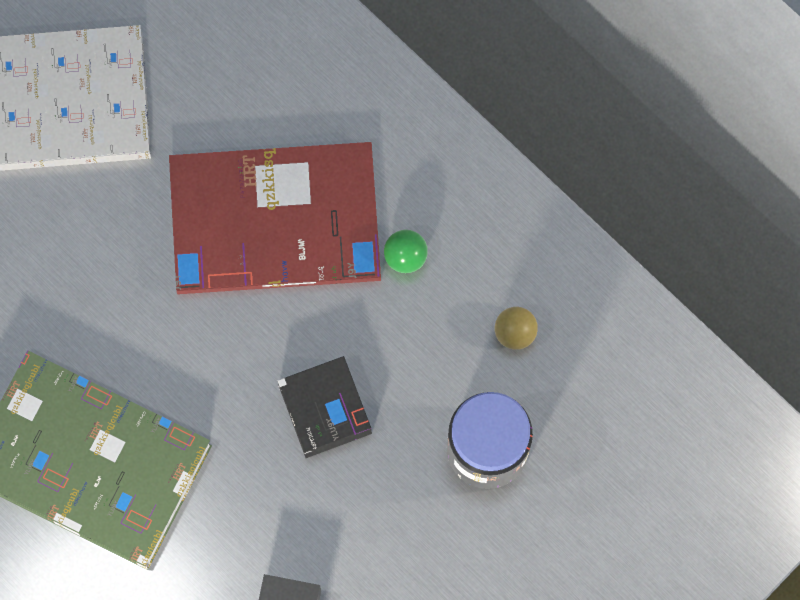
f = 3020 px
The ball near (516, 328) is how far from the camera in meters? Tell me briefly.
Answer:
It's about 2.97 m away.
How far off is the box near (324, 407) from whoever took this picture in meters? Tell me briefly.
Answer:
Looks like 2.96 m.
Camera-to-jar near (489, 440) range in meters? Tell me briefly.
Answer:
2.87 m or so.
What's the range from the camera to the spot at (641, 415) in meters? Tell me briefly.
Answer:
Around 2.99 m.
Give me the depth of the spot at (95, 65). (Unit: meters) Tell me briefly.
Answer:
3.04 m.
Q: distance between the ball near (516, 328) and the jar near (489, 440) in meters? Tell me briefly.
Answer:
Roughly 0.15 m.
